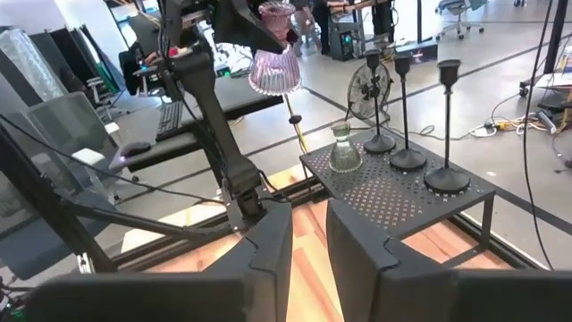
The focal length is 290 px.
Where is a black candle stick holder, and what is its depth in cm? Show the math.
Location: (448, 180)
Endpoints: (447, 60), (447, 192)
Span in pixels = 192 − 60 = 132 px
Real span ≈ 20.7 cm
Depth = focal length × real span ÷ span in pixels = 290 × 20.7 ÷ 132 = 45.5 cm
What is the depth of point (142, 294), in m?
0.035
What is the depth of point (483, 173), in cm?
190.2
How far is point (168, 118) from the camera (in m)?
1.364
